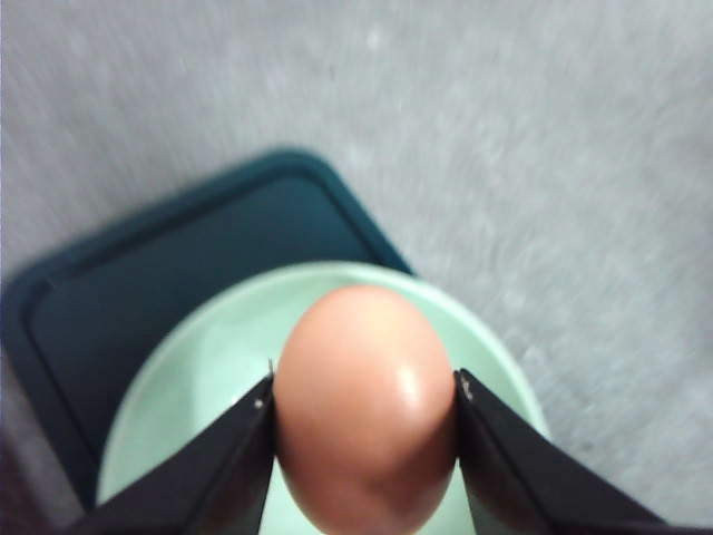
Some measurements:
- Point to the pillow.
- Not in frame.
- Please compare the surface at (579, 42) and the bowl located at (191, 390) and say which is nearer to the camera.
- The bowl located at (191, 390).
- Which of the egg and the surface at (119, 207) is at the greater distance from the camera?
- The surface at (119, 207).
